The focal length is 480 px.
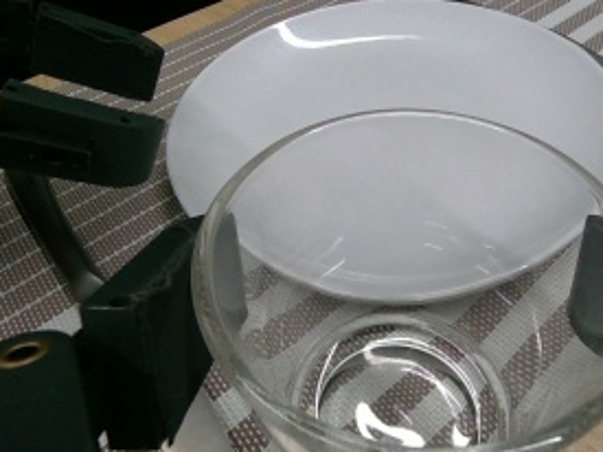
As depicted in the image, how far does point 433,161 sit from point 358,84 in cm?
14.7

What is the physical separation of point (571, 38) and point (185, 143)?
224 millimetres

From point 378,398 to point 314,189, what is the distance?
65 mm

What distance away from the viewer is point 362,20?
0.890 ft

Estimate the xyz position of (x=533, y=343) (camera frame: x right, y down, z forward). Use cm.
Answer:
(5.2, 2.6, 10.1)

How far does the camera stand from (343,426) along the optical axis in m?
0.126

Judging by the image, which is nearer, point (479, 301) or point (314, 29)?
point (479, 301)

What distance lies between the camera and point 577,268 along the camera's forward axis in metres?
0.085

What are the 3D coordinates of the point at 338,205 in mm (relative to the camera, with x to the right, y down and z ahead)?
(9, -5, 117)

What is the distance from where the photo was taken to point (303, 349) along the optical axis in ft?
0.433

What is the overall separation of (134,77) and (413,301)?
135 millimetres

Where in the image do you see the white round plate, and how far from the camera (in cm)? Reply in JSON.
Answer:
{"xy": [395, 73], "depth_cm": 24.8}

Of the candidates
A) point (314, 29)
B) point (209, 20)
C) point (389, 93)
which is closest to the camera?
point (389, 93)

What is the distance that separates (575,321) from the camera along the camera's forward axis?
0.278 ft

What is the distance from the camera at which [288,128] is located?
0.231m

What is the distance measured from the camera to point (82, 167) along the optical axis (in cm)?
14.3

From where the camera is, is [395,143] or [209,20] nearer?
[395,143]

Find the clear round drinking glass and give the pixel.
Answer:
(417, 314)

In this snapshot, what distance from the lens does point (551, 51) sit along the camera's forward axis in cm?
22.3
